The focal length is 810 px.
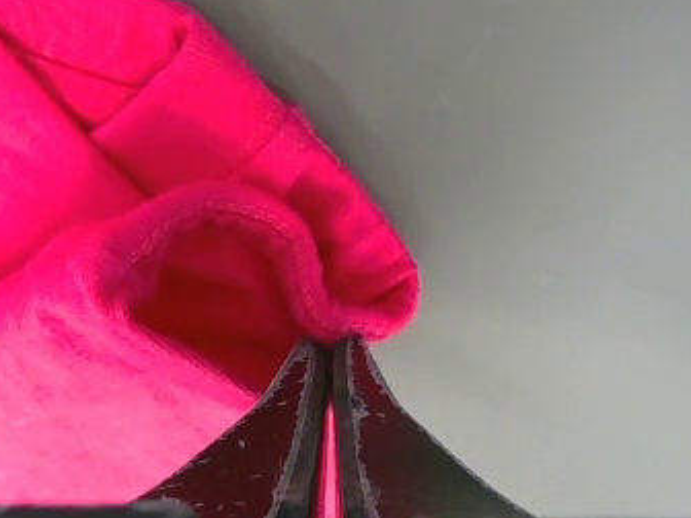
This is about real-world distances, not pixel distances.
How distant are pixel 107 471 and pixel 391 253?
3.09 inches

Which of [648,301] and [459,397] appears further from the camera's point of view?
[459,397]

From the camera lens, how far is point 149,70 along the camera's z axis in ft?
0.43

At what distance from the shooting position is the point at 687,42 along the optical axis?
12.2cm

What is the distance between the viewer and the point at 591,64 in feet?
0.41

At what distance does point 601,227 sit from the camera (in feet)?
0.47

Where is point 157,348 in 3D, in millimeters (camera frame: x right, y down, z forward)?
(-34, 16, 144)

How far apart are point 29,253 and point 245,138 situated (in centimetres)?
5.2

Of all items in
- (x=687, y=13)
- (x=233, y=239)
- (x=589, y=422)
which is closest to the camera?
(x=687, y=13)

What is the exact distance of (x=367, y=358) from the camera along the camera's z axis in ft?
0.43

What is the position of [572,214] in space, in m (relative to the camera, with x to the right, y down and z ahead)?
(0.040, -0.008, 0.143)

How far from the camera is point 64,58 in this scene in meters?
0.13

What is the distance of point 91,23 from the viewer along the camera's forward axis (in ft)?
0.42

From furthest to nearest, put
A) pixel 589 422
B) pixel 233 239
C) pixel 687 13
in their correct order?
pixel 589 422 → pixel 233 239 → pixel 687 13

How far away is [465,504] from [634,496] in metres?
0.12

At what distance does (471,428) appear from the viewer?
0.18 metres

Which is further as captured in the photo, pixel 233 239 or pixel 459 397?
pixel 459 397

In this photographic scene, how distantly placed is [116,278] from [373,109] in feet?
0.17

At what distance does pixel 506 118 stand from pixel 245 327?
61mm

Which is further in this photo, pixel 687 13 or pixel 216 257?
pixel 216 257

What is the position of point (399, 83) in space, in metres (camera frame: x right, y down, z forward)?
(0.009, -0.029, 0.133)

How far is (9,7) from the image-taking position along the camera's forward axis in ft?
0.42

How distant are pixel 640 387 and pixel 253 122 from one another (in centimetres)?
9.5
